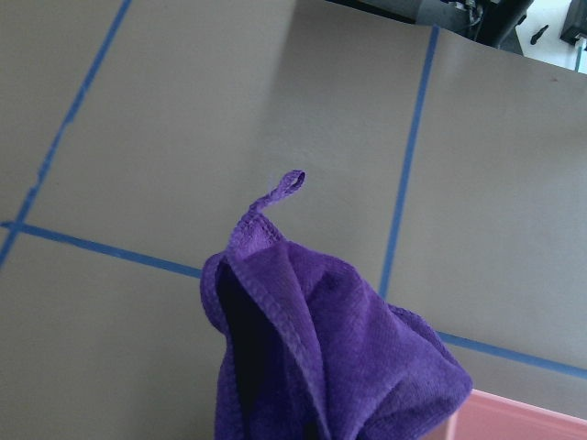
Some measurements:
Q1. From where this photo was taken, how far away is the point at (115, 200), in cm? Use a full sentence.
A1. Along the camera's viewing axis, the point at (115, 200) is 48.0 cm out.

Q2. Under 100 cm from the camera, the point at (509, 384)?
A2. yep

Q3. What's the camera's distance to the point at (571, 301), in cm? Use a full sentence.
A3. Looking through the camera, the point at (571, 301) is about 46.9 cm away.

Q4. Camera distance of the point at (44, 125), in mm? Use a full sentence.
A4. Along the camera's viewing axis, the point at (44, 125) is 504 mm out.

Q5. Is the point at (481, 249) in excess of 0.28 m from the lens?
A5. yep

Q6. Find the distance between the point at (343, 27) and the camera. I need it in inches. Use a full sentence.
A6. In camera coordinates, the point at (343, 27) has a depth of 22.3 in.

